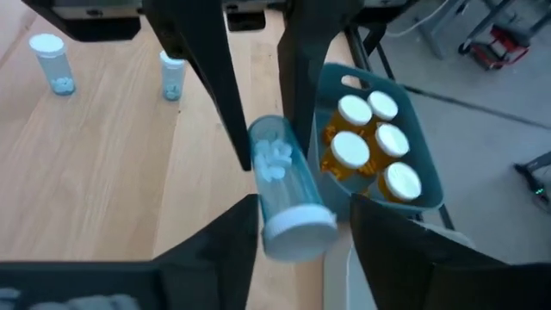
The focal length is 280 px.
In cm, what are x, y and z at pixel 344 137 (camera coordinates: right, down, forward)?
(7.8, -2.2, 31.9)

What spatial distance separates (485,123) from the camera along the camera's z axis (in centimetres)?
231.3

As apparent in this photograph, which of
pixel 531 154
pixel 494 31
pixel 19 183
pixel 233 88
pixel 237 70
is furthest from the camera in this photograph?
pixel 494 31

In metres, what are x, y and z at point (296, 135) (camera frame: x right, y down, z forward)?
(0.009, -0.010, 0.131)

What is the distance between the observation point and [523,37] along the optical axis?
276.3 centimetres

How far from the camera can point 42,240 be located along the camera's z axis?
0.233 metres

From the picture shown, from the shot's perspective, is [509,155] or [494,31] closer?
[509,155]

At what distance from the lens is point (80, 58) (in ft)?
1.123

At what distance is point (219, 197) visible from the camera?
305 millimetres

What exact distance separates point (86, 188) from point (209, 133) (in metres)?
0.140

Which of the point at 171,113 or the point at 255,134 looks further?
the point at 171,113

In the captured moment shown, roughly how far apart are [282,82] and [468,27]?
4.115 meters

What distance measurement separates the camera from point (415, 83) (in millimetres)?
2288

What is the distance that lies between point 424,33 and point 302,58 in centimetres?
334.9

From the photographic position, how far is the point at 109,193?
27.0 cm

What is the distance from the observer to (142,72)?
363mm

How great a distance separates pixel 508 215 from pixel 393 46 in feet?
5.378

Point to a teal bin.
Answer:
(430,184)
